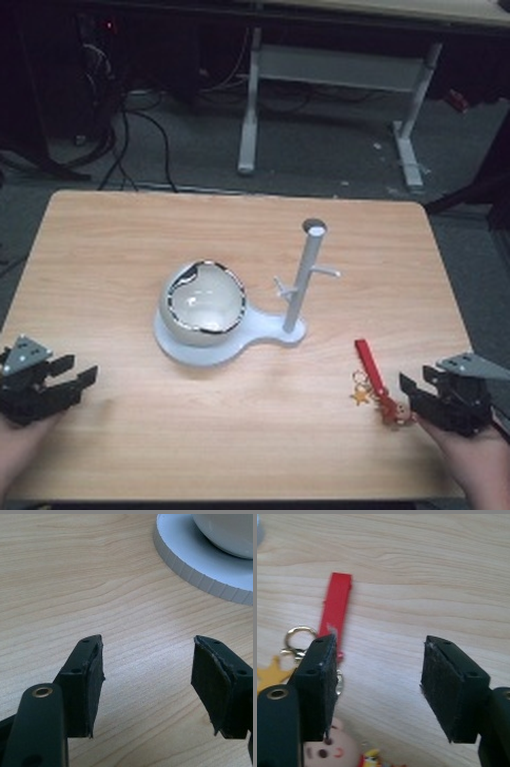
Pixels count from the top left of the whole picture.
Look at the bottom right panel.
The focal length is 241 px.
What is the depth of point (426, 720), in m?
0.149
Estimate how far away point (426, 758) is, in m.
0.139
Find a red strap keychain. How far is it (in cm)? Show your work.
Location: (336, 610)
Opposite edges: (321, 615), (344, 618)
Size in pixels = √((344 − 321)² + (618 − 615)²) = 23 px
Actual size ≈ 1.7 cm
Distance = focal length × actual size ÷ size in pixels = 241 × 1.7 ÷ 23 = 17.8 cm
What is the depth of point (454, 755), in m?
0.140
